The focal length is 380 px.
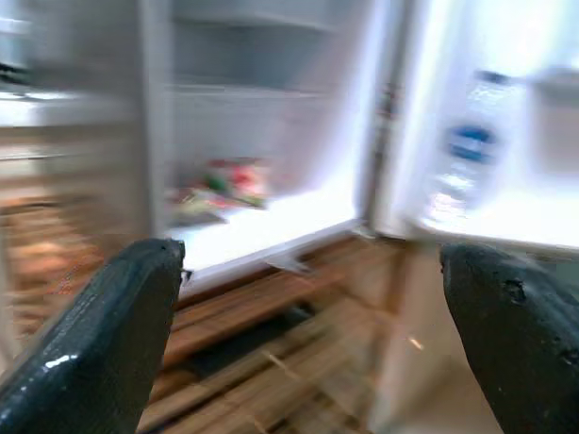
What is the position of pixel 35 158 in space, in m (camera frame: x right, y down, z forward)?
(-0.434, -0.101, 0.639)

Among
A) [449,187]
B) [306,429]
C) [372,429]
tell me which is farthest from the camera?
[372,429]

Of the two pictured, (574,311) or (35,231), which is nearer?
(574,311)

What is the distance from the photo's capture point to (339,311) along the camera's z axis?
0.73 meters

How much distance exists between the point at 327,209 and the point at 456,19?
0.31m

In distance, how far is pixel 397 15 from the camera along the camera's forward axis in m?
0.51

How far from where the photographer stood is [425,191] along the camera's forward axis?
58.5cm

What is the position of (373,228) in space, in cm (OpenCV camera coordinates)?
(14.0, 1.9, 63.7)

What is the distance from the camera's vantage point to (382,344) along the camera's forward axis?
0.82m

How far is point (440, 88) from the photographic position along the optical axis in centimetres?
52.6

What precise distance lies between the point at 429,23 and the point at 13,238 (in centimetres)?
63.8

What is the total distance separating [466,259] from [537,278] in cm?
1.9

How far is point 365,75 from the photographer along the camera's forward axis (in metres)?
0.55

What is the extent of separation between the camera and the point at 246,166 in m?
0.63

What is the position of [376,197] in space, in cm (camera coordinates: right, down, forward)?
(13.8, -3.1, 60.5)

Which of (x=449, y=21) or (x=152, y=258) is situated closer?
(x=152, y=258)

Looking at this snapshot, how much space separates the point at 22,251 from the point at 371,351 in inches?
26.68

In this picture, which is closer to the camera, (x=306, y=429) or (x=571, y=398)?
(x=571, y=398)

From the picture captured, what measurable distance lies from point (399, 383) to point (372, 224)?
0.48 m

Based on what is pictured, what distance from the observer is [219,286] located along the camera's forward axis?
0.50m

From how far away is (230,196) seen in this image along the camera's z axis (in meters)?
0.59

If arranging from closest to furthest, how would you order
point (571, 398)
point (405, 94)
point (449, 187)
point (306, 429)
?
point (571, 398) → point (405, 94) → point (449, 187) → point (306, 429)
